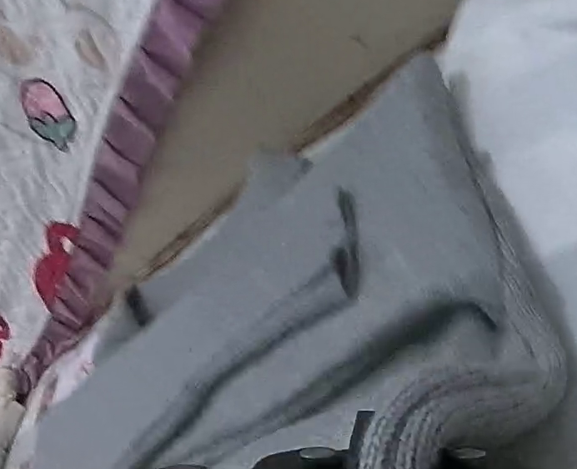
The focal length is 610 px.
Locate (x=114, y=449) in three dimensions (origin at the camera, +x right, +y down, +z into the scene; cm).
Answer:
(-12.8, 14.9, 41.8)

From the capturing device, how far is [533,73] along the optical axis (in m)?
0.314

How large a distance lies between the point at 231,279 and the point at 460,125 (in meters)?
0.177

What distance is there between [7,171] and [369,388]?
1.662 ft

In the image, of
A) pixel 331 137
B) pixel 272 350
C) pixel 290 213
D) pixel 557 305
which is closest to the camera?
pixel 557 305

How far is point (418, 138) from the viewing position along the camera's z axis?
1.034ft

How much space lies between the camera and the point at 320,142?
500 mm

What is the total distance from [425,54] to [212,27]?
6.83 inches

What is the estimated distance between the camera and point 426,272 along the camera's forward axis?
0.828 ft

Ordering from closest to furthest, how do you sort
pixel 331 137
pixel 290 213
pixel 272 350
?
pixel 272 350, pixel 290 213, pixel 331 137

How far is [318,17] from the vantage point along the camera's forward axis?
17.47 inches

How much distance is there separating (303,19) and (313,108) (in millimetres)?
82

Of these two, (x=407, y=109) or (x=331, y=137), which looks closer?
(x=407, y=109)

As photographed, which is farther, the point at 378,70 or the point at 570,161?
the point at 378,70

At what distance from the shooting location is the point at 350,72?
1.560 ft

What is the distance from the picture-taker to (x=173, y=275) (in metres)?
0.551

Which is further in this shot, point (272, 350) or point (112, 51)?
point (112, 51)

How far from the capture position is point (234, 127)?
53.0 cm

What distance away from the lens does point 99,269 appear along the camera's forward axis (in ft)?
2.300

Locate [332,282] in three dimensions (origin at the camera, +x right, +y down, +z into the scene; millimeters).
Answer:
(21, 23, 306)

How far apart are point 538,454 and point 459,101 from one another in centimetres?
22.8

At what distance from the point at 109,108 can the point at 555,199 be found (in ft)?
1.291

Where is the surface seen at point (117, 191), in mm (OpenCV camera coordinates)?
(-167, -43, 600)
